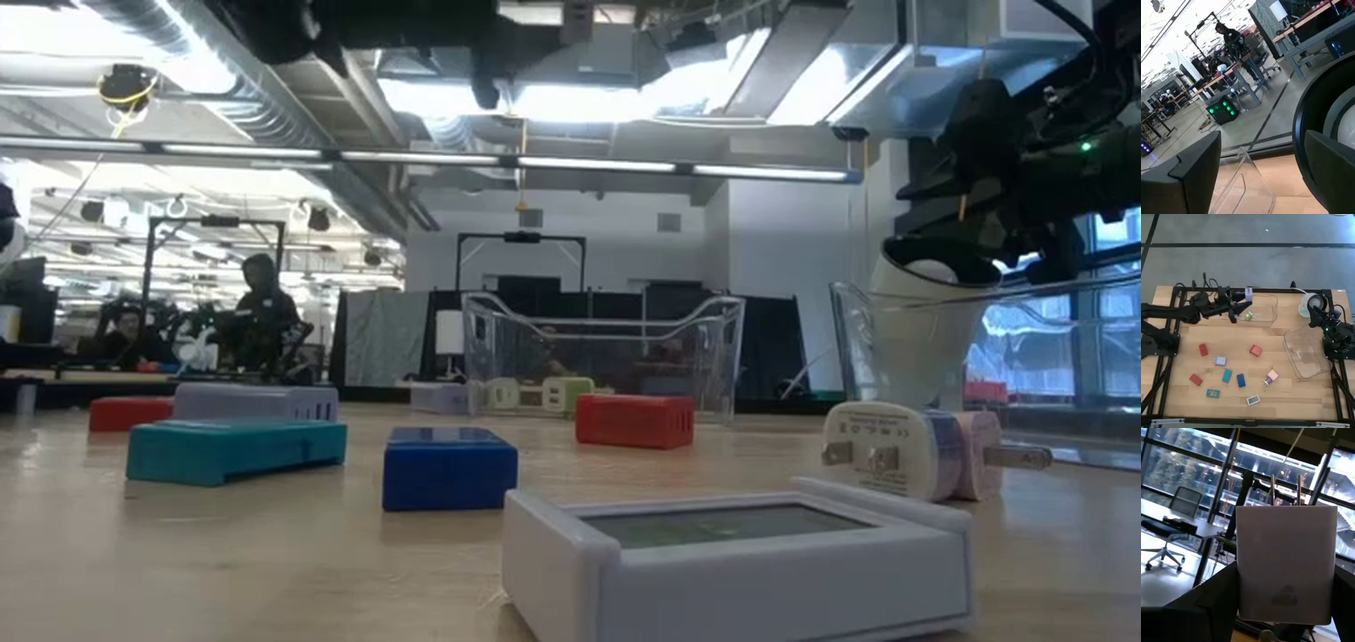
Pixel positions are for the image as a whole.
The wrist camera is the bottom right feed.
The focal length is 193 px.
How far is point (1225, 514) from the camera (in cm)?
340.6
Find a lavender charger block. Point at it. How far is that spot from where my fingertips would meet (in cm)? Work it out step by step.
Where the fingertips would meet: at (1281, 570), depth ≈ 11.0 cm
Lavender charger block: at (1286, 562), depth ≈ 8.8 cm
Ahead = object depth - fingertip depth = 8.8 - 11.0 = -2.2 cm
Right of the fingertips ≈ 0.0 cm
Down from the fingertips ≈ -0.8 cm
Total distance = √(ahead² + right² + down²) = √((-2.2)² + 0.0² + (-0.8)²) = 2.3 cm
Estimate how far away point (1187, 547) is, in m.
3.41
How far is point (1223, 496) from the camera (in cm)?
337.8
